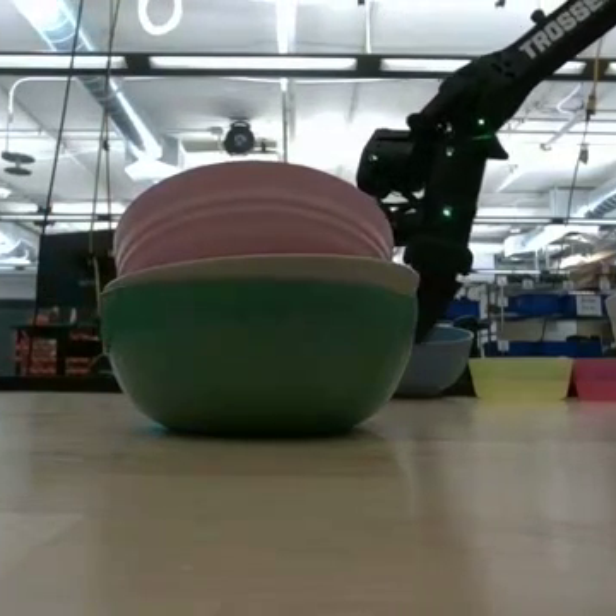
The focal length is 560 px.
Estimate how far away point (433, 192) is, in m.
0.567
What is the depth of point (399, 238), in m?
0.574
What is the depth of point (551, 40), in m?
0.527
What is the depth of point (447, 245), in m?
0.498
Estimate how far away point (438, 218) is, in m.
0.562
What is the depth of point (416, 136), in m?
0.589
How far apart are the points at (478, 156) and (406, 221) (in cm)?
9.5
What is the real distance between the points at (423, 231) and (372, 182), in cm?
9.1
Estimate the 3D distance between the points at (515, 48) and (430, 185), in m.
0.151
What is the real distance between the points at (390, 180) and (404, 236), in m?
0.073
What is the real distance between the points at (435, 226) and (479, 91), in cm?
13.8
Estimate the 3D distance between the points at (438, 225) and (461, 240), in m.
0.028
